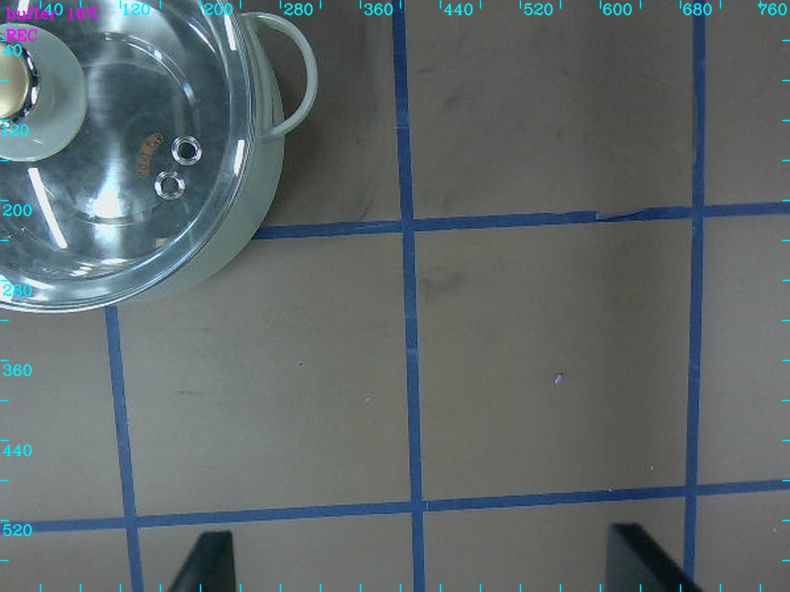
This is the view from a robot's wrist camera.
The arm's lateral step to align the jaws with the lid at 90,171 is 19.5 centimetres to the left.
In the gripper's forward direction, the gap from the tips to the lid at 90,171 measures 25.0 centimetres.
